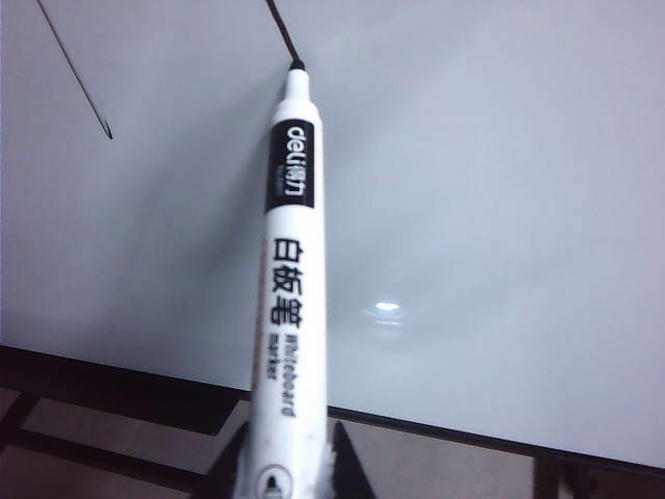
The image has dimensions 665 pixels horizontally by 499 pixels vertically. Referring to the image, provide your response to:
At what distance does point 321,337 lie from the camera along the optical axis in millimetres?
100

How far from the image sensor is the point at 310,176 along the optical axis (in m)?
0.118

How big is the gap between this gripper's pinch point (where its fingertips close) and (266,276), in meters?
0.033

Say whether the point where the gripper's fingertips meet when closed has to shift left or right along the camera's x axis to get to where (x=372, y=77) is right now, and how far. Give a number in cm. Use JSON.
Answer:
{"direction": "right", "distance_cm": 1.9}

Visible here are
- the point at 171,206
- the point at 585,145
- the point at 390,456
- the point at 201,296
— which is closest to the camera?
the point at 585,145

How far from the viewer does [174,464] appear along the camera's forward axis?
111.9cm

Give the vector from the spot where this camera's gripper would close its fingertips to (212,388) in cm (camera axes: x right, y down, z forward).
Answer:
(-9.2, 7.5, 28.4)

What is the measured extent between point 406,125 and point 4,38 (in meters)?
0.149

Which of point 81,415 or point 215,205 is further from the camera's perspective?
point 81,415

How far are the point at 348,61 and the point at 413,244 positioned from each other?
0.080 metres

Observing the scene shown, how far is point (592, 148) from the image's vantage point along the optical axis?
14.3cm

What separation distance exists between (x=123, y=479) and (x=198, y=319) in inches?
41.66

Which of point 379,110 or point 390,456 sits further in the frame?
point 390,456

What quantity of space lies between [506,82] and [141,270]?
0.217 meters

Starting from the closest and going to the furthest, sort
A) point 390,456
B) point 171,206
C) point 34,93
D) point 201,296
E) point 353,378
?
point 34,93
point 171,206
point 201,296
point 353,378
point 390,456

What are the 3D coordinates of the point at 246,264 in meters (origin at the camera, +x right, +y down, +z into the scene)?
(-0.046, 0.008, 0.237)

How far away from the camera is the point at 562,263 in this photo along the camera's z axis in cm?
18.1

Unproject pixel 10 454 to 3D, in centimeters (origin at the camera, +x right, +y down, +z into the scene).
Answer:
(-85.4, 53.9, 122.6)

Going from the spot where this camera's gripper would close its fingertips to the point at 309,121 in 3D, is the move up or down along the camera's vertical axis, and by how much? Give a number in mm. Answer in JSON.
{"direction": "up", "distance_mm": 71}

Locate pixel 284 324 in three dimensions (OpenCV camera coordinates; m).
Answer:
(-0.011, 0.016, 0.096)

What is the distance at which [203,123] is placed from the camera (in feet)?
0.576

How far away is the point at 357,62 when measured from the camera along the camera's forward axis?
0.142 metres

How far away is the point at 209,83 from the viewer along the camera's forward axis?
0.162m

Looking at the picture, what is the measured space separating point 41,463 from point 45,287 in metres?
1.159

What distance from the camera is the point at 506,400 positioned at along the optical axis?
27.0cm

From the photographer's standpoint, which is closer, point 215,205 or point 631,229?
point 631,229

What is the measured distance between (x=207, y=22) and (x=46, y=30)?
0.064 m
